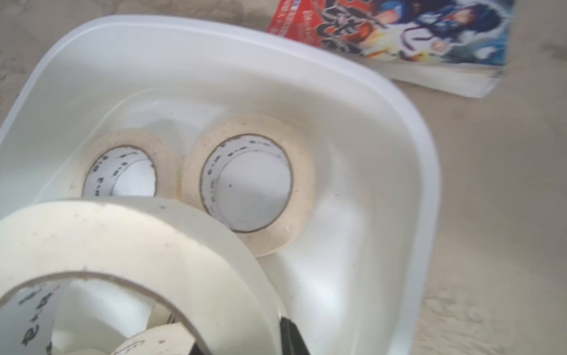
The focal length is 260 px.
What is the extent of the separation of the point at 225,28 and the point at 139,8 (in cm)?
22.6

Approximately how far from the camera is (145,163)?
0.277m

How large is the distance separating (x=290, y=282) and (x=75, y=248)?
0.631 feet

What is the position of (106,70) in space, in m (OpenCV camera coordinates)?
(-0.183, -0.103, 0.254)

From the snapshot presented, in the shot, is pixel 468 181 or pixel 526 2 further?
pixel 526 2

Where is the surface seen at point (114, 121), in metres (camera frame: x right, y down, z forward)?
(-0.200, -0.061, 0.290)

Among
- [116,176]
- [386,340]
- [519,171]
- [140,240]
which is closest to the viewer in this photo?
[140,240]

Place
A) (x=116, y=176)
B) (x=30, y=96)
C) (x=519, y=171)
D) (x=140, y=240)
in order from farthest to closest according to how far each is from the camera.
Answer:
(x=116, y=176) → (x=519, y=171) → (x=30, y=96) → (x=140, y=240)

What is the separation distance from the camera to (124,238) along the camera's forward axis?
0.224ft

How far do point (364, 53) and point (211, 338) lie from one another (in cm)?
25.9

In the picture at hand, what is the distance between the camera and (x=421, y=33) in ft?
0.859

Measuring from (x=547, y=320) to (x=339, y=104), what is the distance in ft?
0.701

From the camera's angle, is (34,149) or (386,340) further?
(34,149)

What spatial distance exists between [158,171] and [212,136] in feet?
0.197

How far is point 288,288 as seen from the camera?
0.235 m

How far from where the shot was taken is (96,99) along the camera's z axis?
263 millimetres

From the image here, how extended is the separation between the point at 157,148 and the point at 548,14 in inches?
14.81

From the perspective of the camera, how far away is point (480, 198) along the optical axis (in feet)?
0.798

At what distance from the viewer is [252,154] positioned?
0.879 feet

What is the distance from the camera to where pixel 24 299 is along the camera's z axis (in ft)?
0.252

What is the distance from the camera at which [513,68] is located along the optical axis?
26.9 centimetres

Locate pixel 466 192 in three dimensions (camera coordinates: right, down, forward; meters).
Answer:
(0.151, 0.013, 0.245)

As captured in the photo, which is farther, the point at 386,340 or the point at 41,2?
the point at 41,2
